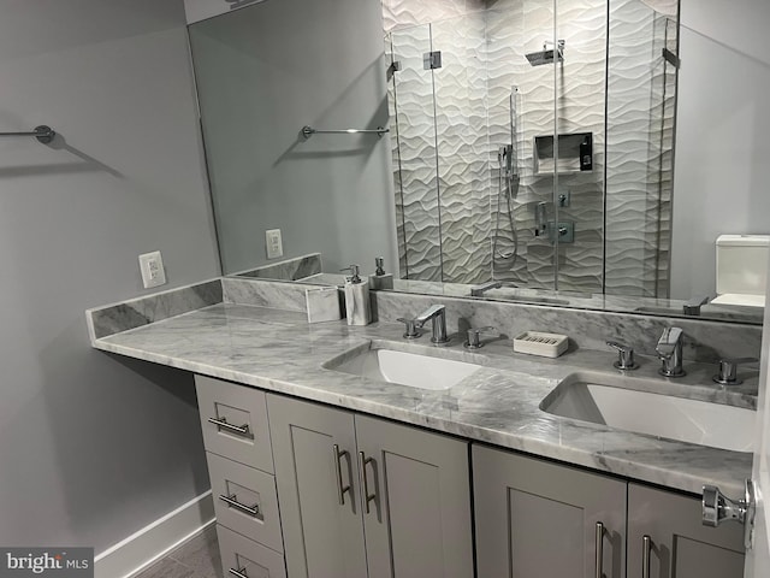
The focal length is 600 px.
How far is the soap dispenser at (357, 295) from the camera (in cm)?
189.1
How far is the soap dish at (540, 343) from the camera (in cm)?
153.0
